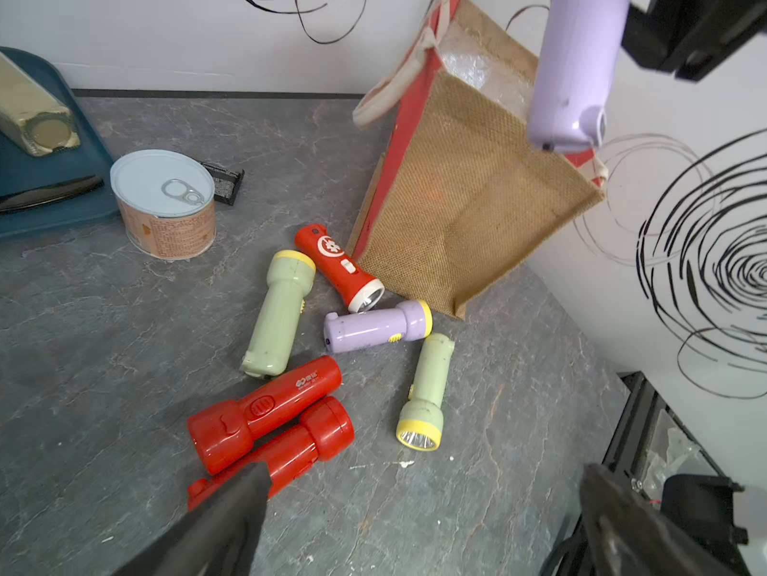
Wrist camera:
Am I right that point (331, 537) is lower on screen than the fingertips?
yes
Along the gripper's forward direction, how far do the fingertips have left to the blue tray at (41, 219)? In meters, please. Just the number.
0.217
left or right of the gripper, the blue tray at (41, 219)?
left
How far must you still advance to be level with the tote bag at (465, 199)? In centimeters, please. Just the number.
29.1
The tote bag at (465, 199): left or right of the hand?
right
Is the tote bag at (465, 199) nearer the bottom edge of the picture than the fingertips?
no
